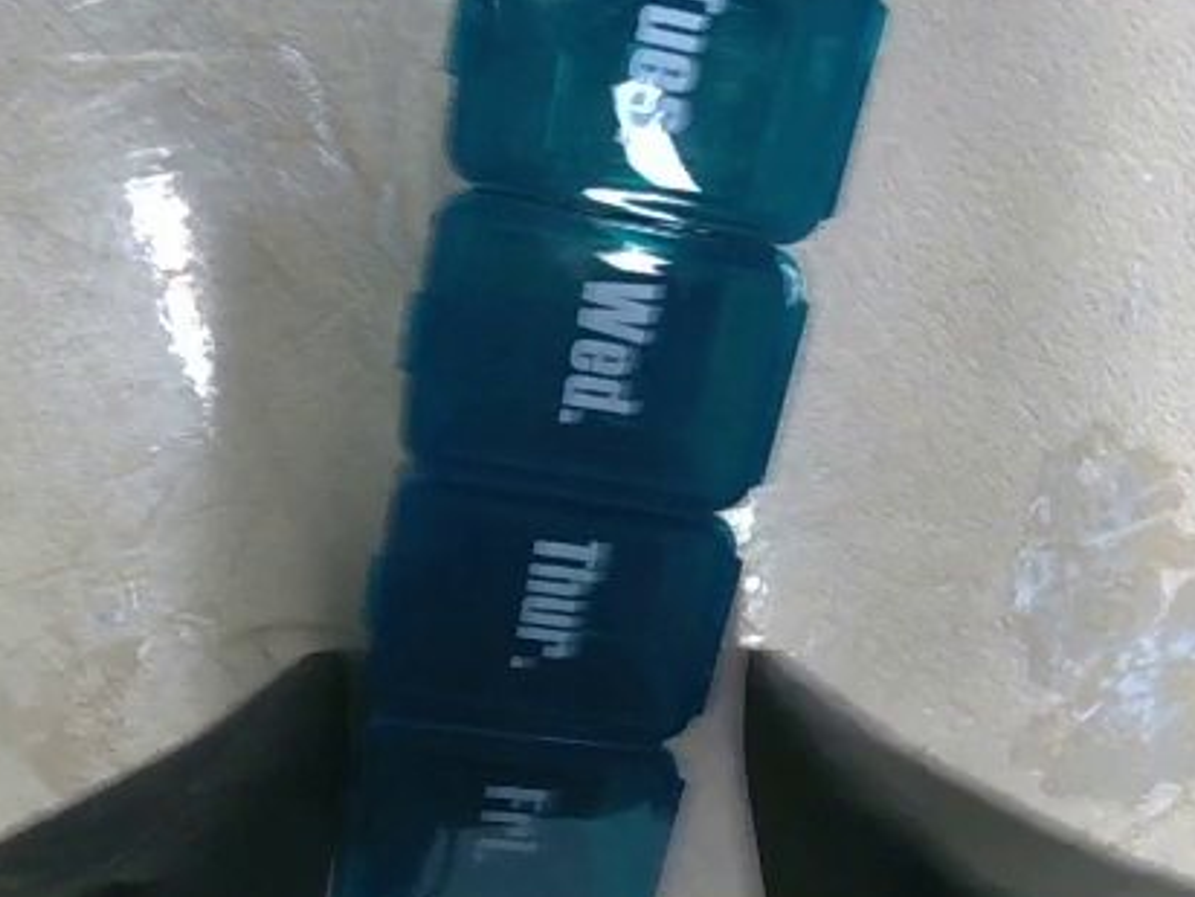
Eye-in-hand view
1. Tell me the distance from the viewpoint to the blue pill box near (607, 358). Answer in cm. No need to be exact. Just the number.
11
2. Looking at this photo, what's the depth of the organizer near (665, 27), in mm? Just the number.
105
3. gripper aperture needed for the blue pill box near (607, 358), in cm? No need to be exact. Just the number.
3
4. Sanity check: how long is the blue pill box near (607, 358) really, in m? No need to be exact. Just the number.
0.04
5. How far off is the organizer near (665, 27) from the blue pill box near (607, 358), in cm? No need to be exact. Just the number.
3
